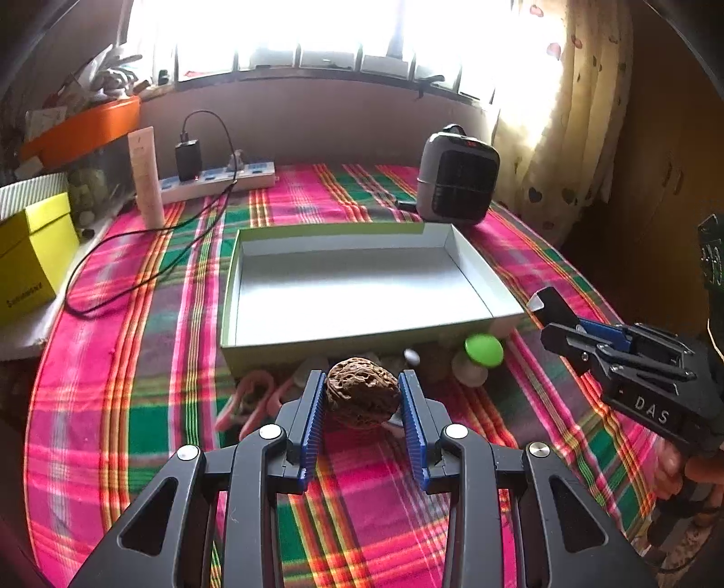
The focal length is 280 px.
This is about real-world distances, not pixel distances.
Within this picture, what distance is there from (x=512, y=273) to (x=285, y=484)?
35.1 centimetres

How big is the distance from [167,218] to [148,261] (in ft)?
0.384

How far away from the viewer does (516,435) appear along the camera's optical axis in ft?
0.564

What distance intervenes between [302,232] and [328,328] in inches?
4.37

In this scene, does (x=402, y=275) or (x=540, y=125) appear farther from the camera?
(x=540, y=125)

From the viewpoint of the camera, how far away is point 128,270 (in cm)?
23.9

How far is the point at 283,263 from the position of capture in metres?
0.274

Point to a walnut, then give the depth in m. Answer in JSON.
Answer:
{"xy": [362, 391], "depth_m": 0.100}

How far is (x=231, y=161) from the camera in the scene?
404mm

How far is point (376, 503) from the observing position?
135 mm

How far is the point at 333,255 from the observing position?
0.292 m

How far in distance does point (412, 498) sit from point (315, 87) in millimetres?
698

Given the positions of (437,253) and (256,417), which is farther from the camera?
(437,253)

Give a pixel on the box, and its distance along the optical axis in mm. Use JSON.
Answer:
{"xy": [362, 289], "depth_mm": 261}

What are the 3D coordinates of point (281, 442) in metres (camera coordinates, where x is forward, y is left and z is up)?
(0.073, 0.023, -0.040)

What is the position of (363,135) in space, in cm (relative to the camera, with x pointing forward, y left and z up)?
(57.8, -0.4, 41.3)

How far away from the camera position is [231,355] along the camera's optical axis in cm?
16.3

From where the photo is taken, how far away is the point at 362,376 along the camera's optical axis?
0.104m

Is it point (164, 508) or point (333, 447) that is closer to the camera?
point (164, 508)
